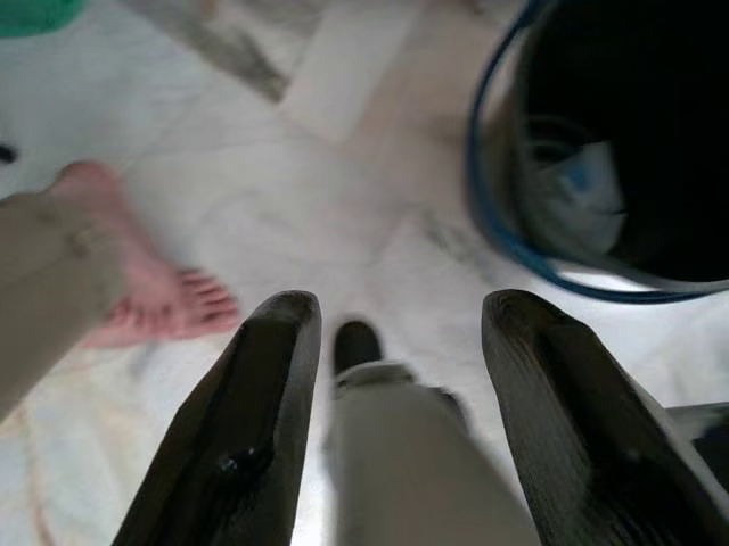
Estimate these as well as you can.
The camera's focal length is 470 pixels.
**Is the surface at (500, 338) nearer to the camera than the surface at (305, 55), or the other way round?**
the surface at (500, 338)

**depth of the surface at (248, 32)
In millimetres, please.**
650 mm

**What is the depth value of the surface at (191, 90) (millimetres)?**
645 mm

